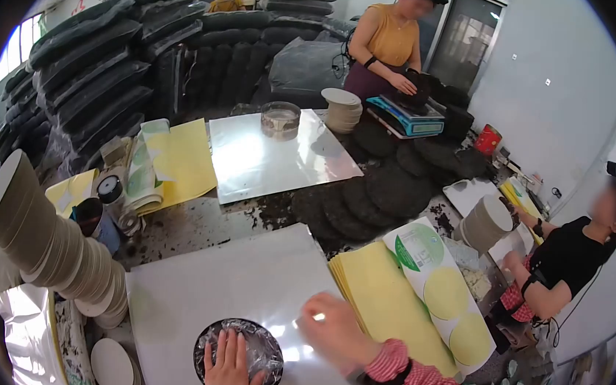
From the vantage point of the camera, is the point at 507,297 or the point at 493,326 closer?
the point at 507,297

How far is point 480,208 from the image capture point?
0.577m

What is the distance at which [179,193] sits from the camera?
62.8 centimetres

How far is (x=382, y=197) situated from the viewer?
676mm

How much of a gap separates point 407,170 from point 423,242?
0.298 meters

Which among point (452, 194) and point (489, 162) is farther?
point (489, 162)

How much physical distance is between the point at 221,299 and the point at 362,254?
0.368 m

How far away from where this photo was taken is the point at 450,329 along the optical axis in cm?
41.9

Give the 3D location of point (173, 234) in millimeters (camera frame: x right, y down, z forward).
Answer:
(-378, 112, 548)

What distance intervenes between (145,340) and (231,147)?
68.6cm

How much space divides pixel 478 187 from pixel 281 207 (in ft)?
3.332

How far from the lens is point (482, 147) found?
4.113 ft

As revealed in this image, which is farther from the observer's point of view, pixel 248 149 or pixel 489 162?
pixel 489 162

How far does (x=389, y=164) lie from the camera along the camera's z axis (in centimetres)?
81.7

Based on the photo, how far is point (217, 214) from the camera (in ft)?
2.044

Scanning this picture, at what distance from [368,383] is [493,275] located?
65.2 cm

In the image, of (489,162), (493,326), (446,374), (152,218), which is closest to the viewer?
(446,374)

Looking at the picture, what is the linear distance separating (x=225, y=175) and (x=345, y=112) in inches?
21.88

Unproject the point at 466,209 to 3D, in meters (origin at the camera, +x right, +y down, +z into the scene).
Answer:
(0.677, 0.059, 0.795)

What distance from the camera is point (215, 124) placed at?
0.892 m

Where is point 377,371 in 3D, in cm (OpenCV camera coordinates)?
(11.6, 29.4, 27.5)

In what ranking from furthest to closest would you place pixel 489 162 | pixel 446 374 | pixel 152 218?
pixel 489 162 → pixel 152 218 → pixel 446 374

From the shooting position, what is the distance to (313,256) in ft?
1.817
